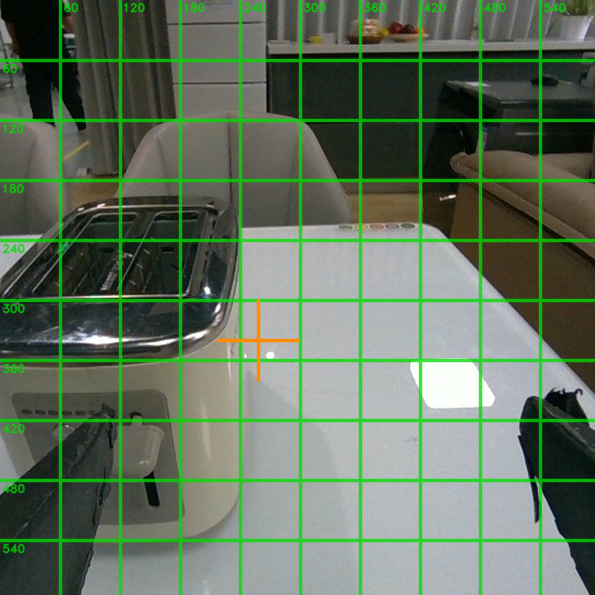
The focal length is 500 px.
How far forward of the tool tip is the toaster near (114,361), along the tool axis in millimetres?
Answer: 126 millimetres
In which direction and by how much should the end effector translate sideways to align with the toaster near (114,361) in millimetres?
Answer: left by 81 millimetres
